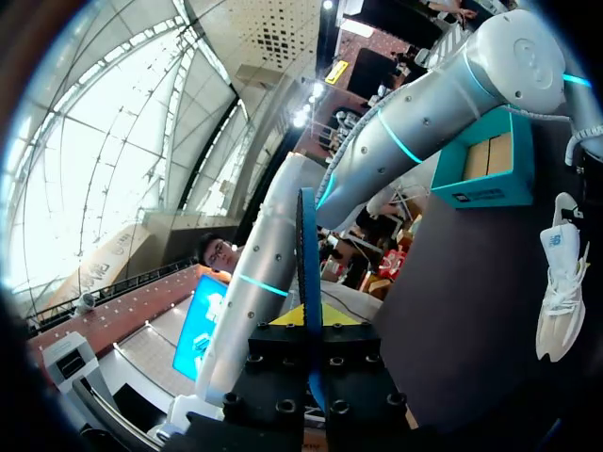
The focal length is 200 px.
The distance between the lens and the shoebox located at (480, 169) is 503 millimeters.
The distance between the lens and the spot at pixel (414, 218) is 2321 millimeters.
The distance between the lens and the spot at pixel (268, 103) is 5175 millimeters.
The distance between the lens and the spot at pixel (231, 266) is 959 millimeters.
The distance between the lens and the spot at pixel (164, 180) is 3888 millimeters.
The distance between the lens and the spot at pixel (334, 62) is 4443 millimeters.
